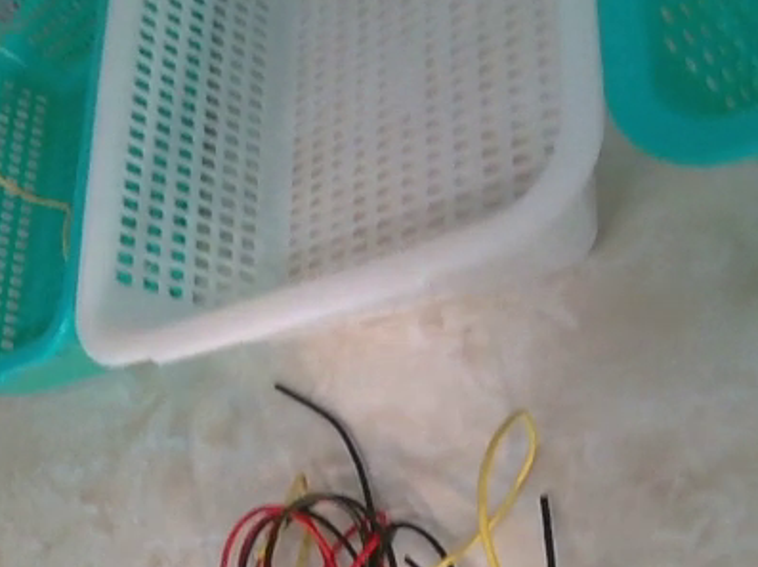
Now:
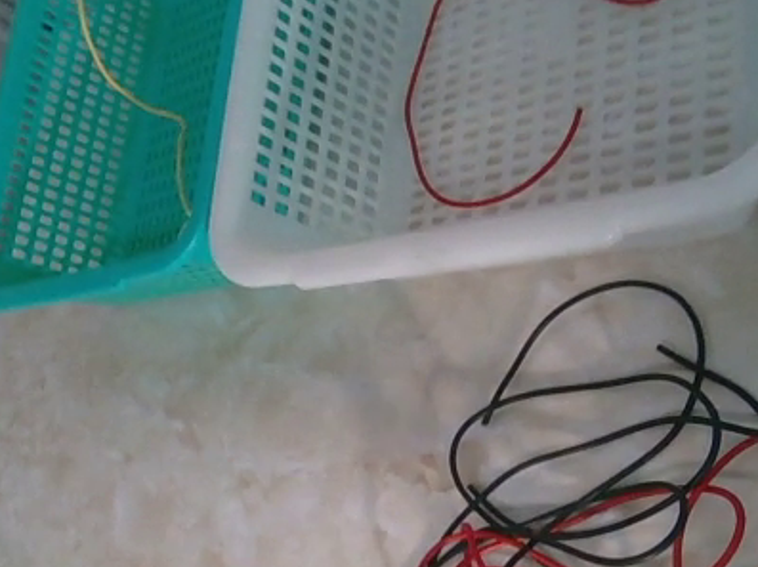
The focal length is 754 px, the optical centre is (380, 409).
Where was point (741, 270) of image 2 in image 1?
[593, 298]
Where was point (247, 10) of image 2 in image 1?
[102, 98]
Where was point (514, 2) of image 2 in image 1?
[367, 64]
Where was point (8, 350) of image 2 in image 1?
out of view
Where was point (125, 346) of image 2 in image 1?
[40, 435]
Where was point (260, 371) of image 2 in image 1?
[164, 447]
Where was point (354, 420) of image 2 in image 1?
[252, 487]
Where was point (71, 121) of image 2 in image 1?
out of view
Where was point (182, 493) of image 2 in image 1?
out of view
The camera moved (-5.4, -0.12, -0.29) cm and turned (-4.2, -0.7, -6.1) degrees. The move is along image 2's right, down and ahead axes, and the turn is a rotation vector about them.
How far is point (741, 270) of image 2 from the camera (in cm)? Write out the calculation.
Match in image 1: (593, 298)
Lens distortion: small
Without the rotation = (593, 298) rotated by (4.2, 0.7, 6.1) degrees = (619, 265)
Disparity in x = 619 - 741 = -122 px
Pixels from centre = 619 - 380 = 239 px
Depth = (focal length * move right - pixels from centre * move ahead) / disparity = (754 * (-5.4) - 239 * (-0.29)) / (-122) = (-4071.6 - (-69.31)) / (-122) = -4002.29 / (-122) = 32.8 cm
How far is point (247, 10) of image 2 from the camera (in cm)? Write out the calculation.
Match in image 1: (102, 98)
Lens distortion: small
Without the rotation = (102, 98) rotated by (4.2, 0.7, 6.1) degrees = (141, 4)
Disparity in x = 141 - 247 = -106 px
Pixels from centre = 141 - 380 = -239 px
Depth = (focal length * move right - pixels from centre * move ahead) / disparity = (754 * (-5.4) - (-239) * (-0.29)) / (-106) = (-4071.6 - 69.31) / (-106) = -4140.91 / (-106) = 39.1 cm
